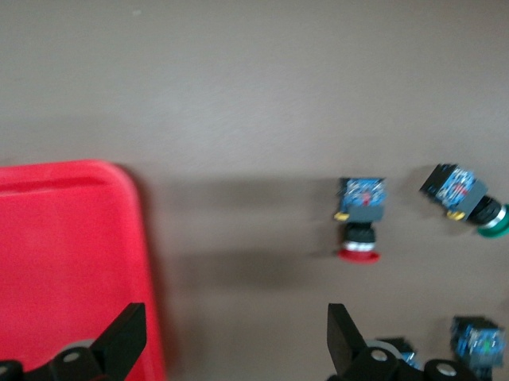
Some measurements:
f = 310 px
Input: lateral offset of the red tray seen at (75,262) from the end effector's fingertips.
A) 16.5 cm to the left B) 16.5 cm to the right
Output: A
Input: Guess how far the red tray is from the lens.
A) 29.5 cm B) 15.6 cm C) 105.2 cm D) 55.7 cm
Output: A
